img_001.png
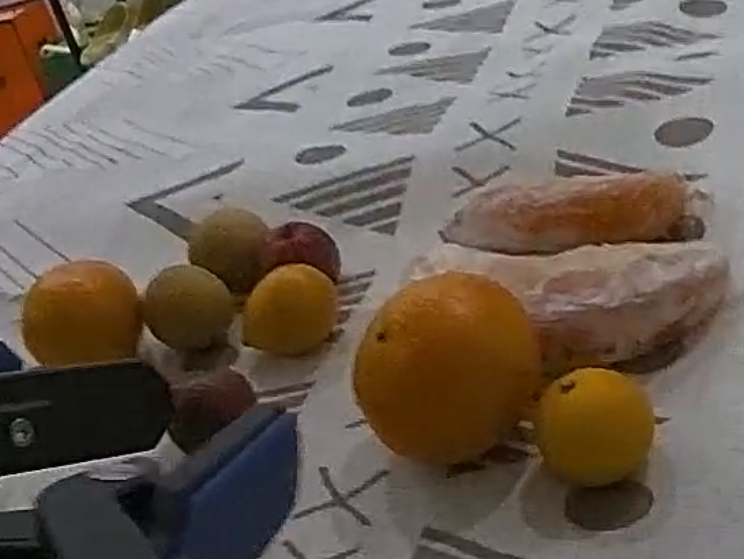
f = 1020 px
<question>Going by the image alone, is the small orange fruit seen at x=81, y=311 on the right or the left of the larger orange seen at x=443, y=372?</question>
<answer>left</answer>
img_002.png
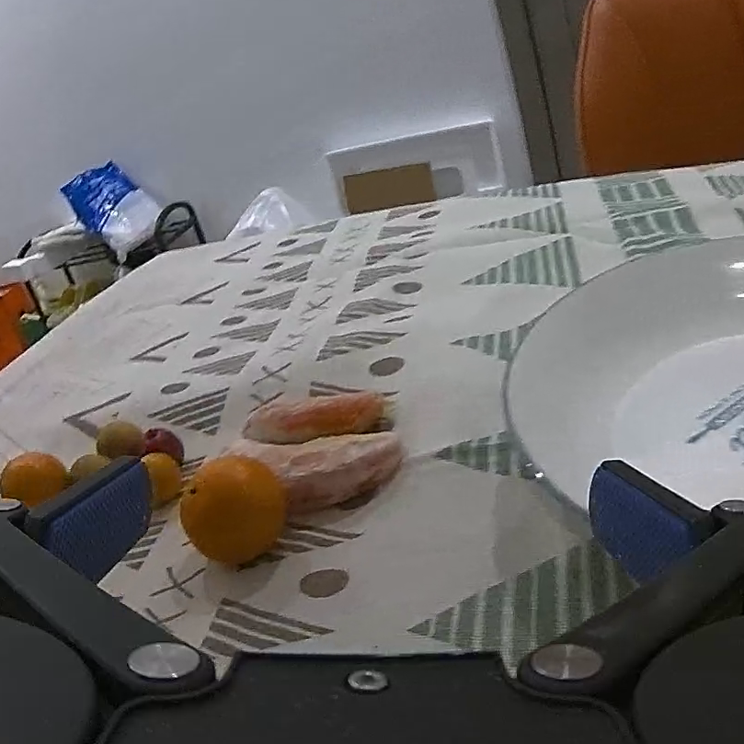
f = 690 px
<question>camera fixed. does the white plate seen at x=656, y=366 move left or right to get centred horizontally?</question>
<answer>left</answer>
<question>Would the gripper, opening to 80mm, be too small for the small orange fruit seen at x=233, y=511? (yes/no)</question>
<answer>no</answer>
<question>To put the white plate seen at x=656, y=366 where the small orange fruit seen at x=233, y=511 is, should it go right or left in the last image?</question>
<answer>left</answer>
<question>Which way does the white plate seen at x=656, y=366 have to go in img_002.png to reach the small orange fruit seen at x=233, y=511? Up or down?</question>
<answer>down</answer>
